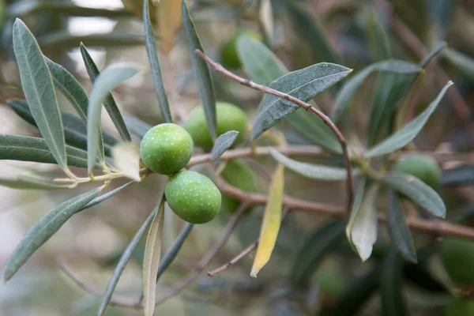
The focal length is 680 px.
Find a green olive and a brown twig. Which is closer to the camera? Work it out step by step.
Green olive: at (223, 124), depth ≈ 26.7 cm
Brown twig: at (299, 103), depth ≈ 20.9 cm
Compare the depths: 20.9 < 26.7
Answer: brown twig
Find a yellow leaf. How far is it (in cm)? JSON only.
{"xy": [270, 221], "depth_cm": 24.1}
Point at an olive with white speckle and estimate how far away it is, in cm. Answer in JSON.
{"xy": [193, 197], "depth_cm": 20.6}
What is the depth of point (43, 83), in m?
0.203
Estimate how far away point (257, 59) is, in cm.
26.8
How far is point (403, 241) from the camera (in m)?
0.254
